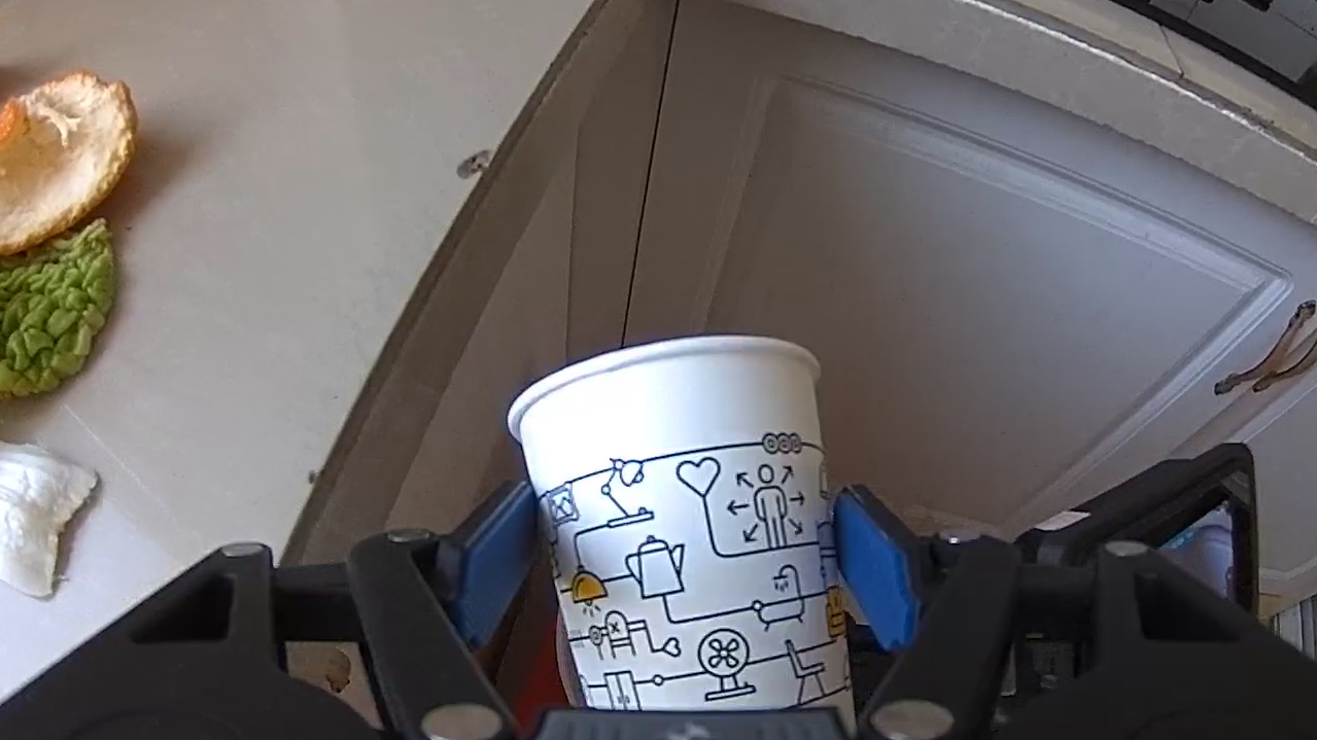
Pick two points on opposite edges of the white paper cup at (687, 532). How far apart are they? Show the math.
Real size ≈ 5.1 cm
Edges: (549, 547), (830, 518)
Apparent size = √((830 - 549)² + (547 - 518)²) = 282 px
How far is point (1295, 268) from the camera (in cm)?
45.7
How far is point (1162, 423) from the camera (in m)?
0.65
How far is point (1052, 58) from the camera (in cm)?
36.7
